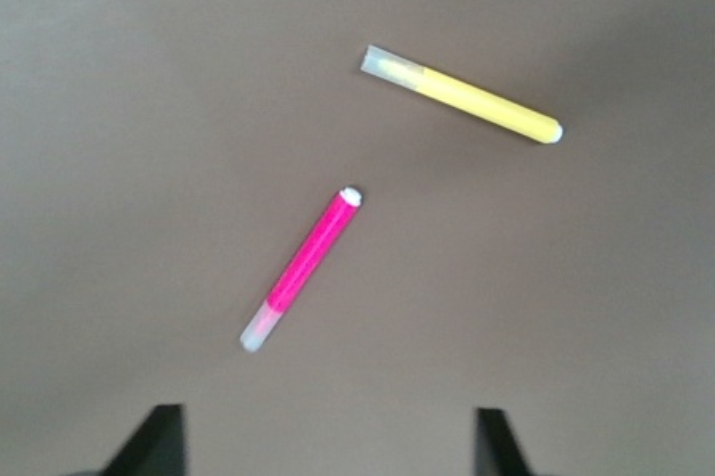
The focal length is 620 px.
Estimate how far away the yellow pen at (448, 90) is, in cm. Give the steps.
Real span ~ 13.1 cm
Endpoints: (366, 57), (561, 135)
Apparent span = sqrt((561 - 366)**2 + (135 - 57)**2) = 210 px
Distance = focal length * real span / apparent span = 620 * 13.1 / 210 = 38.7 cm
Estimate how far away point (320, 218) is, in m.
0.403
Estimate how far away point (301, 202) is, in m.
0.399
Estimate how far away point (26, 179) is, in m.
0.376
